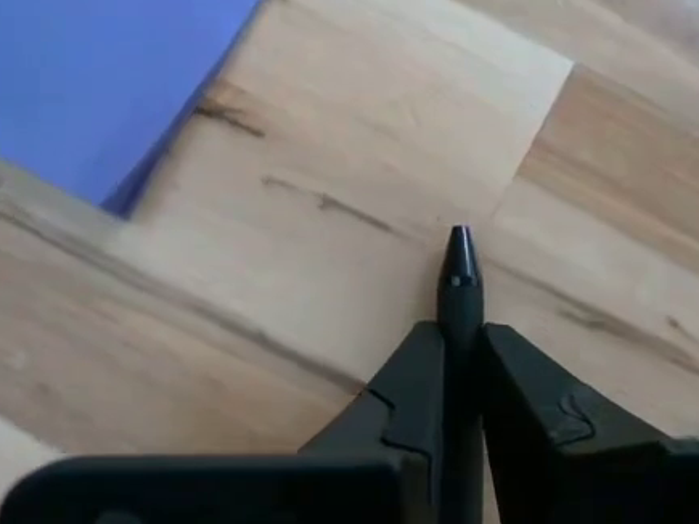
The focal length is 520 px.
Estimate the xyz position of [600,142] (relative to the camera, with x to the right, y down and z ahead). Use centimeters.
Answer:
(5.6, -2.7, 11.1)

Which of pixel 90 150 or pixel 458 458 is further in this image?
pixel 90 150

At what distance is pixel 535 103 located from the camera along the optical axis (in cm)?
11.4

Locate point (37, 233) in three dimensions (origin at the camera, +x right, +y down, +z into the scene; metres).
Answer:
(-0.068, -0.006, 0.123)

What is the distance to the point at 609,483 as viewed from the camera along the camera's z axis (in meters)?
0.043

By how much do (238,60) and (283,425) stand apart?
8.2cm

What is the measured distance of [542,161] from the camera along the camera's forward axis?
112mm

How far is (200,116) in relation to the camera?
0.122 metres

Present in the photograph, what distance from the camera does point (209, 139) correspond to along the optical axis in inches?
4.78

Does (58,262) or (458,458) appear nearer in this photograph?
(458,458)

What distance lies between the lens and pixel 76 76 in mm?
126

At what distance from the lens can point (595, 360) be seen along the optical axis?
10.6 centimetres

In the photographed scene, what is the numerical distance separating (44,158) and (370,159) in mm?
73

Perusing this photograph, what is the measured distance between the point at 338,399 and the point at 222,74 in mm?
77

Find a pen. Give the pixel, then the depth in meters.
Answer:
[458,270], 0.106 meters

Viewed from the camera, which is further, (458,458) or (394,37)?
(394,37)

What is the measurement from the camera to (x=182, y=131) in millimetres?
122

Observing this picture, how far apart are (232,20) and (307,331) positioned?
0.244 ft
